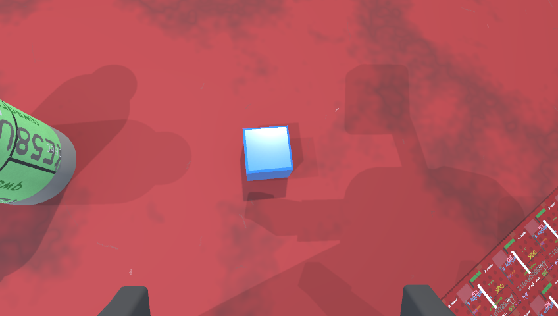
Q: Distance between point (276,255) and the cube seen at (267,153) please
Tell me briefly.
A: Estimated: 6.4cm.
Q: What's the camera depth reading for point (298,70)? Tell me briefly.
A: 20.9cm.
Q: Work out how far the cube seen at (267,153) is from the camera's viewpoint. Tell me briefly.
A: It's roughly 16.3cm from the lens.
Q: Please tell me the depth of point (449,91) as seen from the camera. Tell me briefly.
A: About 21.7cm from the camera.
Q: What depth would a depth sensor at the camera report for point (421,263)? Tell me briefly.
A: Roughly 18.3cm.
